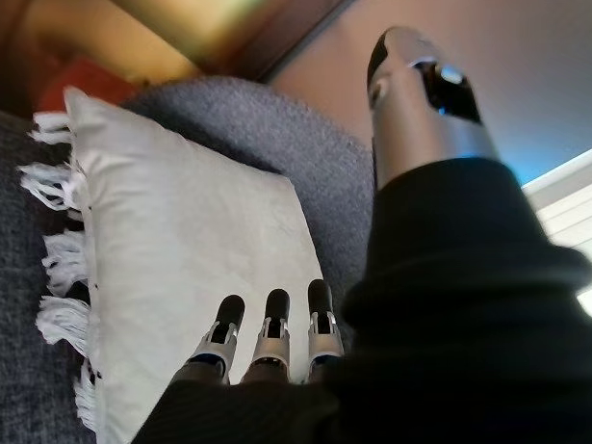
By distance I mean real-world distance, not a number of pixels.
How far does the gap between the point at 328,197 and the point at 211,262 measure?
38.5 cm

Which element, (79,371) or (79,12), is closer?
(79,371)

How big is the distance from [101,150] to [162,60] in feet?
2.263

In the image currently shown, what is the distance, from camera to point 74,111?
305 millimetres

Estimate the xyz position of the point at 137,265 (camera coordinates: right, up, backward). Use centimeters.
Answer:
(-14.9, -4.1, -27.5)

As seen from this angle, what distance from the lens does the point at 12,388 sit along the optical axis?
255mm

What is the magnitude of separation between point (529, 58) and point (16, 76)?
1.226 m

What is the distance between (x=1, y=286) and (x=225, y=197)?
0.235 metres

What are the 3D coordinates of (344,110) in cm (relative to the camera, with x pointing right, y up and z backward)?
(14.2, 32.9, -86.7)

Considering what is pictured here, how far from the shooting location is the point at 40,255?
0.330 meters

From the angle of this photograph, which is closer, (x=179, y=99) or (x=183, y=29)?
(x=179, y=99)

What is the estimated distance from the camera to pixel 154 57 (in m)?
0.818

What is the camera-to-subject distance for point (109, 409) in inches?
10.15

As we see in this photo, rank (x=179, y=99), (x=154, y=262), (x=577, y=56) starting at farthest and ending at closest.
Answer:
1. (x=577, y=56)
2. (x=179, y=99)
3. (x=154, y=262)

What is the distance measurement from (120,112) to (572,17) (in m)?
0.934

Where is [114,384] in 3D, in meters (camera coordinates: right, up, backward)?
(-0.161, -0.144, -0.259)

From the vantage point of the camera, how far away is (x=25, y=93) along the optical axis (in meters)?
0.758

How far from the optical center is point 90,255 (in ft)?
0.973

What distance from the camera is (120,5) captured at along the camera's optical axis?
687mm

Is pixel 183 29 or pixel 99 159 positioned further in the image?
pixel 183 29

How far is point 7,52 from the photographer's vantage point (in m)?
0.668

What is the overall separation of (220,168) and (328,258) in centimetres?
34.4

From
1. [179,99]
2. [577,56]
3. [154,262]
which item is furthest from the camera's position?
[577,56]
